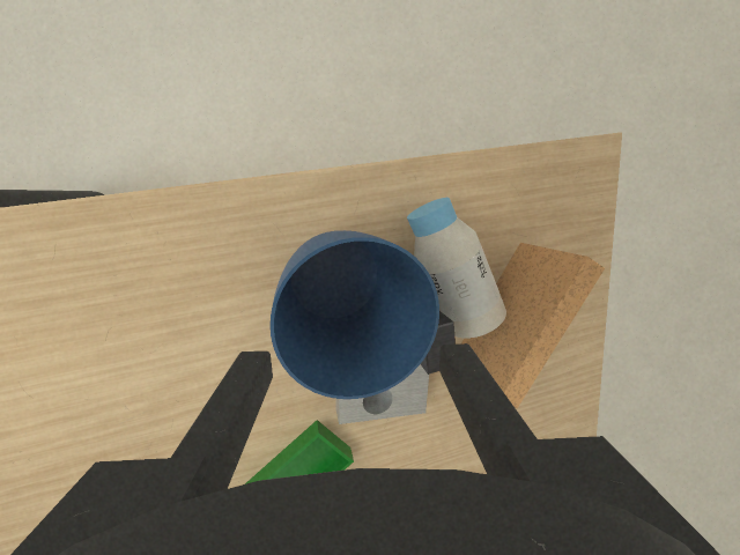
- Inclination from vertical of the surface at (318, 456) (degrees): 90
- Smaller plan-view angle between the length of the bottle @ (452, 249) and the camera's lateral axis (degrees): 62
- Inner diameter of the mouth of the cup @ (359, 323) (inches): 2.9
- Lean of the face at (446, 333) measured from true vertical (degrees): 90
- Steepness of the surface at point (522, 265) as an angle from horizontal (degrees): 90
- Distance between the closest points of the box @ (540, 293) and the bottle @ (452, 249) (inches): 0.2
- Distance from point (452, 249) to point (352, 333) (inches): 3.3
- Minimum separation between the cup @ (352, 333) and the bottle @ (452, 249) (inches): 0.8
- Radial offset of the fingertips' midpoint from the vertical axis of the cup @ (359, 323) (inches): 0.3
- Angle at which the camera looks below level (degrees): 70
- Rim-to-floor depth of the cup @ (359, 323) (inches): 3.3
